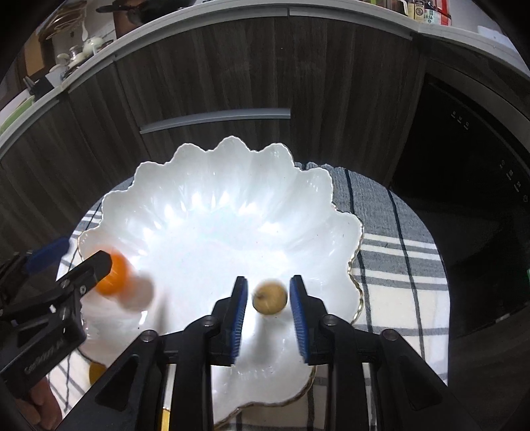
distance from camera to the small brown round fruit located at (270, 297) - 11 cm
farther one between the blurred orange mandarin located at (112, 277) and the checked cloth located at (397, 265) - The checked cloth
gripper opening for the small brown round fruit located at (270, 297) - 2 cm
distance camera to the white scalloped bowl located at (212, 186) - 24 cm
